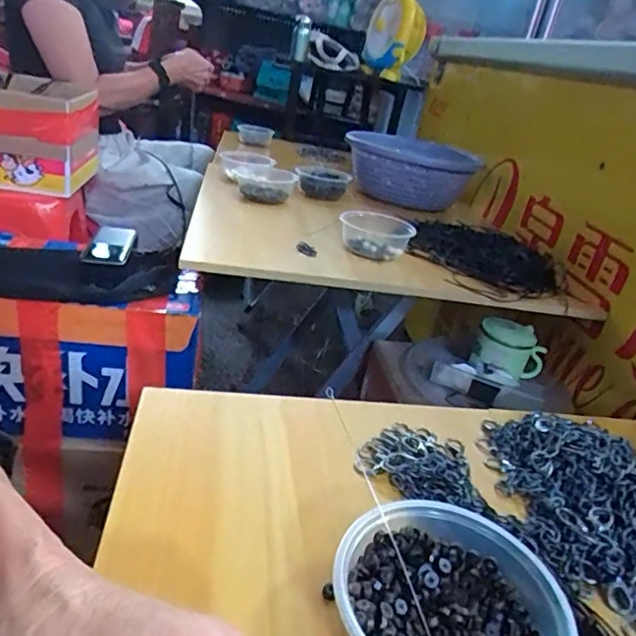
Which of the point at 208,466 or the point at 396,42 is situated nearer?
the point at 208,466

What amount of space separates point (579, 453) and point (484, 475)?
70mm

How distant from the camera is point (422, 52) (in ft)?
6.13

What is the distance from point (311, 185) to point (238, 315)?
71.1cm

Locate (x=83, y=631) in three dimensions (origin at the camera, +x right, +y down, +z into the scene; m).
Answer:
(-0.082, 0.110, 0.194)

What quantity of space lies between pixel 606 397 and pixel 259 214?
23.05 inches

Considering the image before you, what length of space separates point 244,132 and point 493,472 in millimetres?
1421

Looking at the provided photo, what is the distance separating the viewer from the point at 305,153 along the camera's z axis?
160.8 centimetres

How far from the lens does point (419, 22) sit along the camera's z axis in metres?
1.52

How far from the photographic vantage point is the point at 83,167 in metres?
1.15

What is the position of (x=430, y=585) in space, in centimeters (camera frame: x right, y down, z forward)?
(5.9, 13.9, 28.9)

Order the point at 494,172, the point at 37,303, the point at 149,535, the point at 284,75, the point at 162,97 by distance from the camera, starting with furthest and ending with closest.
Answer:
the point at 284,75, the point at 162,97, the point at 494,172, the point at 37,303, the point at 149,535

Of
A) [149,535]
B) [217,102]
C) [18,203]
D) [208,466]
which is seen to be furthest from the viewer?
[217,102]

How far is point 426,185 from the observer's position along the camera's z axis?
1.02m

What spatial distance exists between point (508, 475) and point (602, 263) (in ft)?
1.64

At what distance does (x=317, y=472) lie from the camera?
38.7 centimetres

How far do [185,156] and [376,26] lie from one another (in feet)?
2.34

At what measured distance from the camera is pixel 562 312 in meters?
0.76

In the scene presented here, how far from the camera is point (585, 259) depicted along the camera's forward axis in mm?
821

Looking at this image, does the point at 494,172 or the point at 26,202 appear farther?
the point at 494,172

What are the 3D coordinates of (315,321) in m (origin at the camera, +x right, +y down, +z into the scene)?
(-0.007, 0.010, 1.580)

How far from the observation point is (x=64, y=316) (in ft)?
2.06

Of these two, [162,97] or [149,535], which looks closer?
[149,535]
